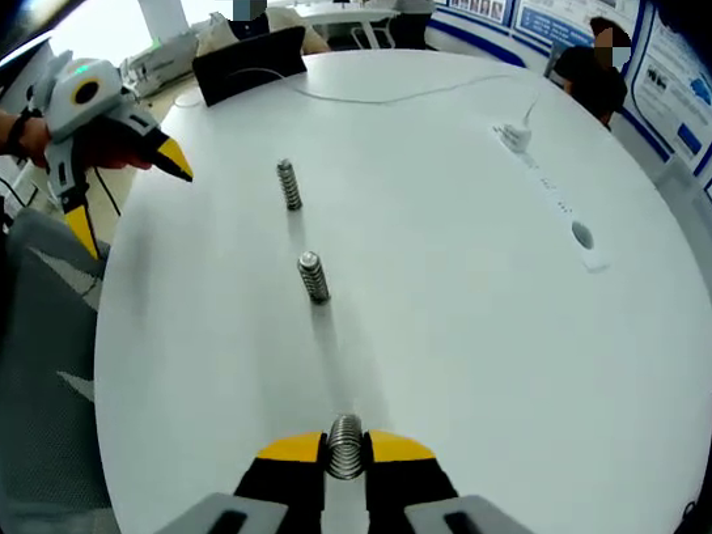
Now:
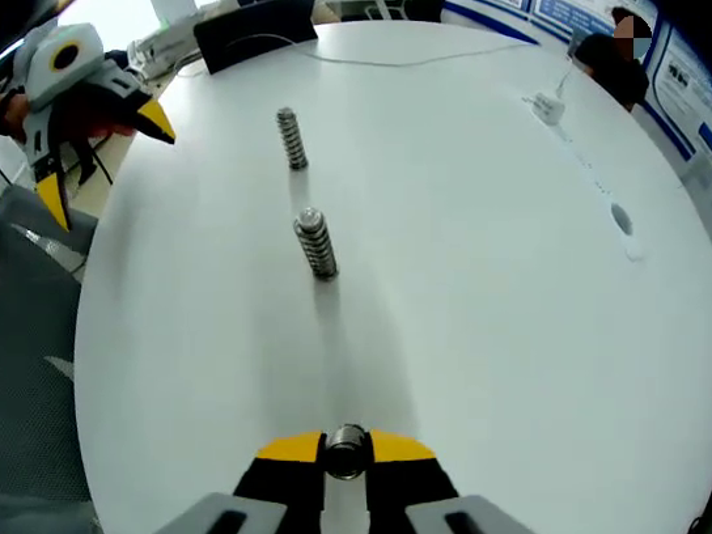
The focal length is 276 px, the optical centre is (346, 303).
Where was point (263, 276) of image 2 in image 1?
[268, 302]
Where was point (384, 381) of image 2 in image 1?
[369, 385]
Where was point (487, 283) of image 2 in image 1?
[454, 303]
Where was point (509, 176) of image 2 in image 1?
[478, 206]
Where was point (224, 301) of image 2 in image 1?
[235, 322]
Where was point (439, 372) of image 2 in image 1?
[413, 376]
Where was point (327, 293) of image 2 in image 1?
[322, 315]
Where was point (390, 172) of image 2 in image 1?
[372, 209]
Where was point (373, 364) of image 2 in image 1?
[360, 371]
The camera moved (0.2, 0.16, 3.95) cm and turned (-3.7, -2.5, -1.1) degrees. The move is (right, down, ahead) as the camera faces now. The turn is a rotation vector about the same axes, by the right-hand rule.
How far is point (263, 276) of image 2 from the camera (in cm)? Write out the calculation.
Same point in image 1: (268, 302)
Lens distortion: small
Corrected for the turn = (268, 302) rotated by (3.7, 2.5, 1.1) degrees = (281, 283)
Disparity in x = 281 - 263 = 18 px
Pixels from centre = 281 - 346 = -65 px
Depth = (focal length * move right - pixels from centre * move ahead) / disparity = (276 * 0.2 - (-65) * 3.95) / 18 = (55.2 - (-256.75)) / 18 = 311.95 / 18 = 17.3 cm
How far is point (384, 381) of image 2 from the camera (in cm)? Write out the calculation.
Same point in image 1: (369, 385)
Lens distortion: small
Corrected for the turn = (369, 385) rotated by (3.7, 2.5, 1.1) degrees = (379, 367)
Disparity in y = 367 - 381 = -14 px
Pixels from centre = 367 - 303 = 64 px
Depth = (focal length * move down - pixels from centre * move ahead) / disparity = (276 * 0.16 - 64 * 3.95) / (-14) = (44.16 - 252.8) / (-14) = -208.64 / (-14) = 14.9 cm
